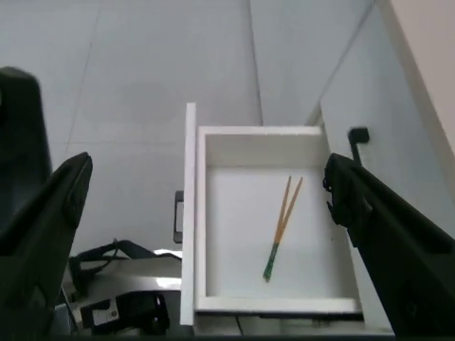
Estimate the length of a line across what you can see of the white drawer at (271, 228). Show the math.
True span ≈ 32.1 cm
Opposite edges: (271, 127), (271, 312)
Span in the image = 312 - 127 = 185 px
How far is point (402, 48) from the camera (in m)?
0.298
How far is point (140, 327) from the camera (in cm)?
72.9
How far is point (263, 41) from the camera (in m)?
1.132
